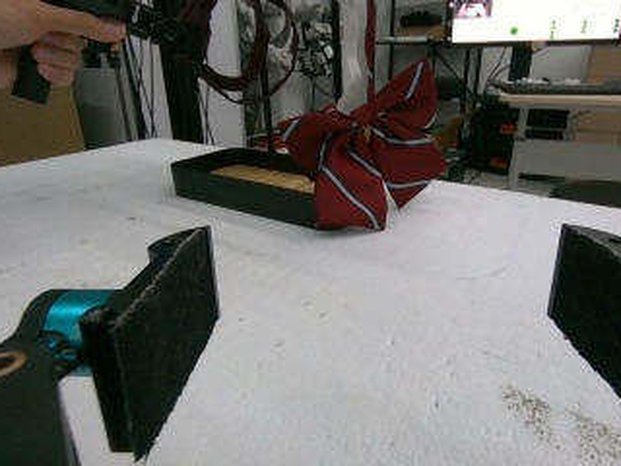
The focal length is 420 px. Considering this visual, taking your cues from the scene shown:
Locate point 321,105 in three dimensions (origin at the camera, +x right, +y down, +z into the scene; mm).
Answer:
(96, -1077, 3574)

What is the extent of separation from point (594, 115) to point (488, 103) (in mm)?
612

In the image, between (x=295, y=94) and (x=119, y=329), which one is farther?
(x=295, y=94)

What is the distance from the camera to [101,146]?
236.5 cm

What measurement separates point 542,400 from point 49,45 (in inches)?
16.04

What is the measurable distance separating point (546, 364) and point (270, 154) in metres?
0.348

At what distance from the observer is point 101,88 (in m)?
2.197

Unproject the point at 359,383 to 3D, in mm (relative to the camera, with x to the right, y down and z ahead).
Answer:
(22, 66, 184)

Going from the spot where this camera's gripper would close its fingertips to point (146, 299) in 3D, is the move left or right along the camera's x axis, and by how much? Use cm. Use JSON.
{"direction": "left", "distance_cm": 4.3}

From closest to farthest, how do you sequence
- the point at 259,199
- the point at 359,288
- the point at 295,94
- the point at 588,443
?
the point at 588,443
the point at 359,288
the point at 259,199
the point at 295,94

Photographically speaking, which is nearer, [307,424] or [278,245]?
[307,424]

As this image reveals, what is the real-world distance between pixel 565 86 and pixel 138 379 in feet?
5.378

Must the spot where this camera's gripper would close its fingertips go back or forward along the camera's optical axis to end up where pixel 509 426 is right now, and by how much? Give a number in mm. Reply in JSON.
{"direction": "forward", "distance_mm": 46}

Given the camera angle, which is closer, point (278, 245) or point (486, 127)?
point (278, 245)

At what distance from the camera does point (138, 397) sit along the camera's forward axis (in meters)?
0.067

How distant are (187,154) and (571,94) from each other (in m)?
1.247

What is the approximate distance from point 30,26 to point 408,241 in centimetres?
31.4

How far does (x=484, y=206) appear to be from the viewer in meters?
0.380

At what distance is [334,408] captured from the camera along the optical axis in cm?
17.2

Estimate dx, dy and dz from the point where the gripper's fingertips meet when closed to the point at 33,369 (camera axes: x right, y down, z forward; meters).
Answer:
(-0.051, 0.011, -0.057)

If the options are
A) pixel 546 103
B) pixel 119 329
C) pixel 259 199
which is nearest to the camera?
pixel 119 329

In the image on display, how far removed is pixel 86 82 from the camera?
7.365 ft

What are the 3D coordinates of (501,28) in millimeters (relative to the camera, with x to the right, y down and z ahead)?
(702, -752, 1493)

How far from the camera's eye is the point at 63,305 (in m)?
0.073

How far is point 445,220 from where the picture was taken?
1.158 feet

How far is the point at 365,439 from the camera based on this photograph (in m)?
0.157

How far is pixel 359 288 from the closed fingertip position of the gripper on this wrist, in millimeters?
149
